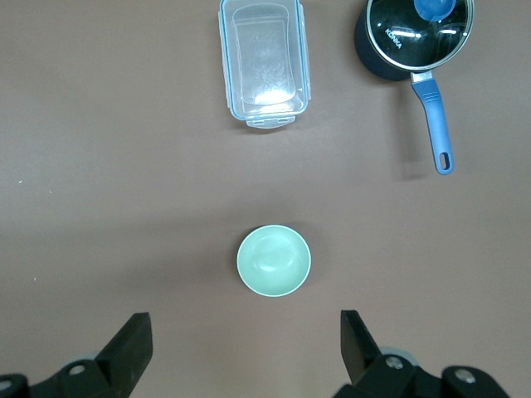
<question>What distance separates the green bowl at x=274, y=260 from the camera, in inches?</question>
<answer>About 24.5 in</answer>
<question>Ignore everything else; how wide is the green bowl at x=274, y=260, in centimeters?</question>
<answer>About 13.7 cm</answer>
